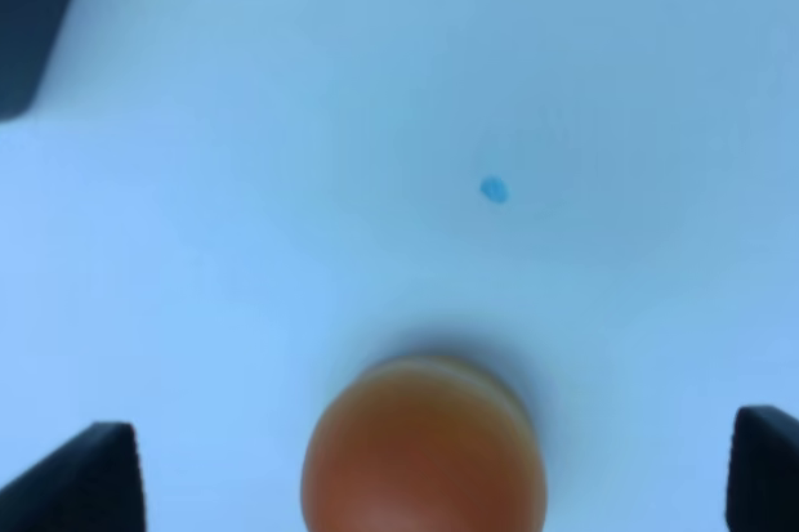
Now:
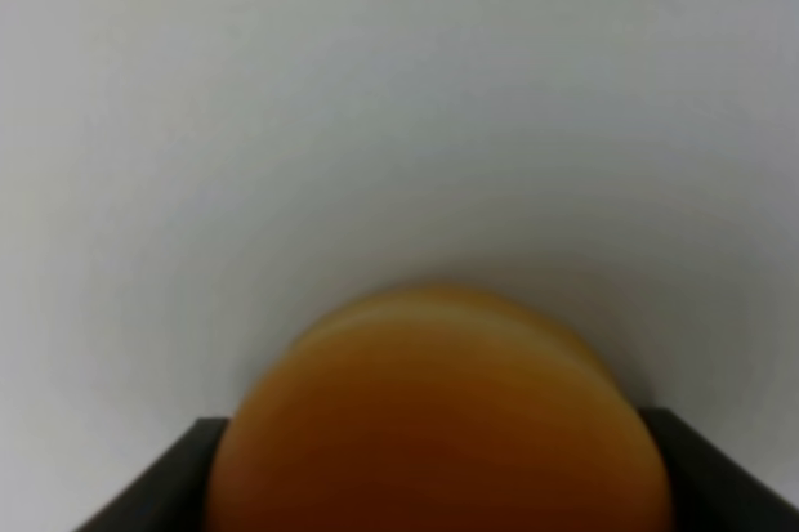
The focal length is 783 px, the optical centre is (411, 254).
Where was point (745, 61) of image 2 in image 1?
[606, 254]
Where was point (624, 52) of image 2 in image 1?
[546, 241]
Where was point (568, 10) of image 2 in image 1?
[520, 217]
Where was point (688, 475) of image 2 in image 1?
on the gripper
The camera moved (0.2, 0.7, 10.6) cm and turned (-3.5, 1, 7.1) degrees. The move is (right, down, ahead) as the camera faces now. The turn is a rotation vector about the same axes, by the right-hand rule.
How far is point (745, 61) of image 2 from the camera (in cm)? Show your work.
Match in image 1: (606, 254)
Lens distortion: small
Without the rotation = (606, 254) rotated by (3.5, -1, -7.1) degrees = (588, 183)
Shift in x = 588 - 745 = -157 px
Pixels from centre = 588 - 411 = 177 px
Depth = (focal length * move right - pixels from centre * move ahead) / shift = (783 * 0.2 - 177 * 10.6) / (-157) = (156.6 - 1876.2) / (-157) = -1719.6 / (-157) = 11.0 cm
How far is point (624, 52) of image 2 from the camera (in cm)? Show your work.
Match in image 1: (546, 241)
Lens distortion: small
Without the rotation = (546, 241) rotated by (3.5, -1, -7.1) degrees = (527, 177)
Shift in y = 177 - 52 = 125 px
Pixels from centre = 177 - 254 = -77 px
Depth = (focal length * move down - pixels from centre * move ahead) / shift = (783 * 0.7 - (-77) * 10.6) / 125 = (548.1 - (-816.2)) / 125 = 1364.3 / 125 = 10.9 cm
